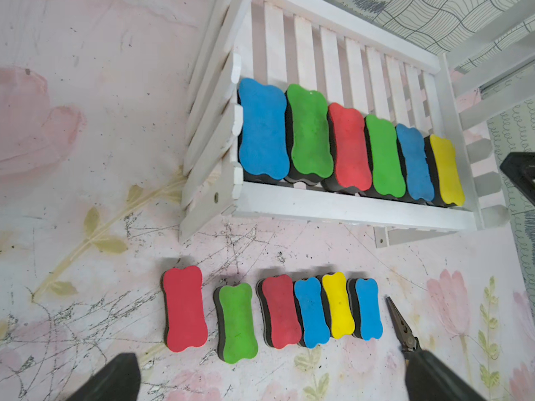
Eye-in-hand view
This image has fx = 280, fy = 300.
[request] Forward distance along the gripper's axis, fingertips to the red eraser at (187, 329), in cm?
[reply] 12.7 centimetres
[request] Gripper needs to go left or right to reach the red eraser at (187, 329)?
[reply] Left
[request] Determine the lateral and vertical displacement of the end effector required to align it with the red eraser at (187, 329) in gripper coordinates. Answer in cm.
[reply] 8.1 centimetres to the left / 12.7 centimetres down
